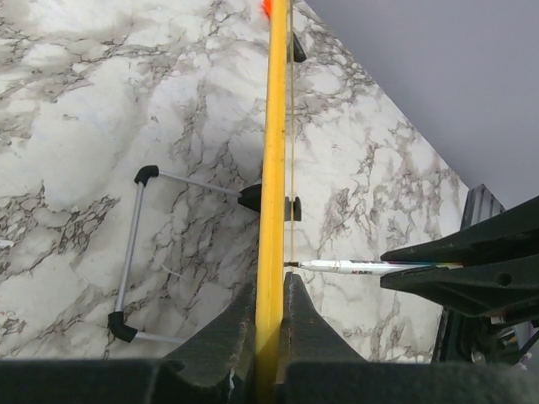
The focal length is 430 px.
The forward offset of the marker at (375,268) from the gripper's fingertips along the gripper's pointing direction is 0.096 m.
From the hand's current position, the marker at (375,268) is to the right.
